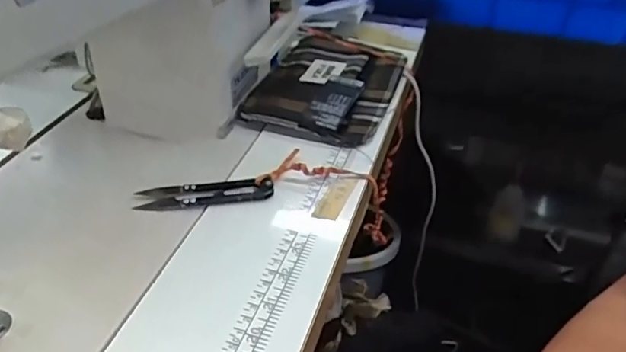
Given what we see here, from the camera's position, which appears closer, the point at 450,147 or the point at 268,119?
the point at 268,119

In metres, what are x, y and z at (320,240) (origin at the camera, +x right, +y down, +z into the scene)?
(0.005, 0.046, 0.382)

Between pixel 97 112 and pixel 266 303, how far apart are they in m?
0.270

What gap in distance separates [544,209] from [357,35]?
2.748 feet

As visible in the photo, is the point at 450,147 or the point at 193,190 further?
the point at 450,147

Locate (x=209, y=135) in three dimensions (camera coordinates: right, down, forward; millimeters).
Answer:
(-92, -36, 478)

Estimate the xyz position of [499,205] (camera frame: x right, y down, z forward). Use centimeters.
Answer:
(38.3, 6.0, 110.8)

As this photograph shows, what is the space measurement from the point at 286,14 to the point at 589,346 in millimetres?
391

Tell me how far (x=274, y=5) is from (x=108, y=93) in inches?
7.56

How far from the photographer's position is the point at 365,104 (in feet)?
1.706

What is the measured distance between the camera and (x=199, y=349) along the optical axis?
0.303 meters

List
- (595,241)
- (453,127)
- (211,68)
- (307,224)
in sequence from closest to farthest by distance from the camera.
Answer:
1. (307,224)
2. (211,68)
3. (595,241)
4. (453,127)

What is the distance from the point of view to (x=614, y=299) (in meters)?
0.359

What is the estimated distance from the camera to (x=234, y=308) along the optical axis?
327 millimetres

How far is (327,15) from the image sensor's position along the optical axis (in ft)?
2.143

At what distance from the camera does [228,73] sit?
0.471 metres

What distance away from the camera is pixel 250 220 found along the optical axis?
1.294 feet

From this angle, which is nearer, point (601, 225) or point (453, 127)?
point (601, 225)

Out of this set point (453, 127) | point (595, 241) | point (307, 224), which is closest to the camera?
point (307, 224)

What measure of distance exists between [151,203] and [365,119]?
212mm

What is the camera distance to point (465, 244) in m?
1.136

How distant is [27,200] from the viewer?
43.5 cm

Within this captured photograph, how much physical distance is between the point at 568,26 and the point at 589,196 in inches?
27.68
